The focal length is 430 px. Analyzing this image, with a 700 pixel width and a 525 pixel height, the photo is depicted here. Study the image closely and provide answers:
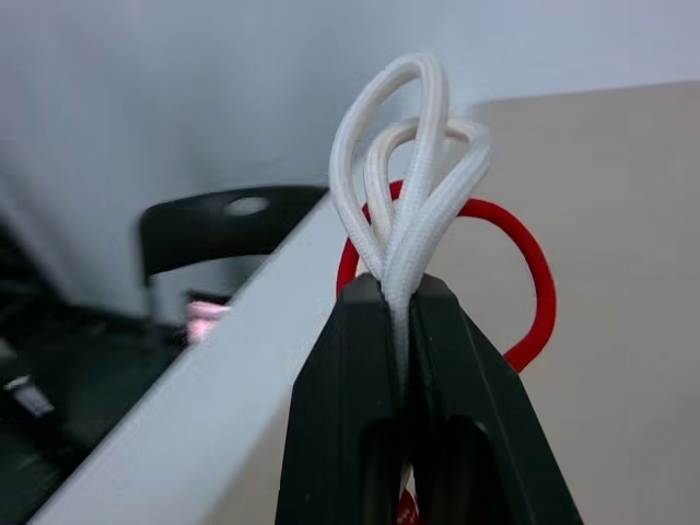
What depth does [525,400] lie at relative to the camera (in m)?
0.062

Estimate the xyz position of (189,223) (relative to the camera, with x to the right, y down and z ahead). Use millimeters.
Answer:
(-294, -72, 791)

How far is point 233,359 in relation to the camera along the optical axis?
354 millimetres

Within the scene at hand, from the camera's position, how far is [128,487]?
0.273 m

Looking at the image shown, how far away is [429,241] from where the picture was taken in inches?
3.08

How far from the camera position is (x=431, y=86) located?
0.293ft

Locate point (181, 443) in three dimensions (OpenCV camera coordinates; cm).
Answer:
(-11.5, 12.3, 29.2)

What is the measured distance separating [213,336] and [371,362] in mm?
351

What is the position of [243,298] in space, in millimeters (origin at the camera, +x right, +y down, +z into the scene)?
(-106, 35, 428)

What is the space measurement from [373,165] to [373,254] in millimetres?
23

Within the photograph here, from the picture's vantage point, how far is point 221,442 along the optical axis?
0.285 meters

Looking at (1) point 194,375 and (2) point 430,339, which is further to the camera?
(1) point 194,375

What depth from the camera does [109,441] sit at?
0.309 metres

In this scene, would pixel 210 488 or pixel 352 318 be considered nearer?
pixel 352 318

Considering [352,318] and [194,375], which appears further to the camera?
[194,375]

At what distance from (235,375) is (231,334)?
2.18 inches

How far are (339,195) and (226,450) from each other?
240mm

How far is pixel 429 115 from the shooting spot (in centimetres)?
8.7

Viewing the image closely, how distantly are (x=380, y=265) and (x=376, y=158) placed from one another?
1.08 inches

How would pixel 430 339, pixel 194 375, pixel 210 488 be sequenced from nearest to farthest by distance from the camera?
pixel 430 339 → pixel 210 488 → pixel 194 375

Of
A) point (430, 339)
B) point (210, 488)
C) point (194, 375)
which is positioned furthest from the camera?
point (194, 375)

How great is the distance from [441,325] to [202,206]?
78.6 cm

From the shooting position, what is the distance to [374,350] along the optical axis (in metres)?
0.065
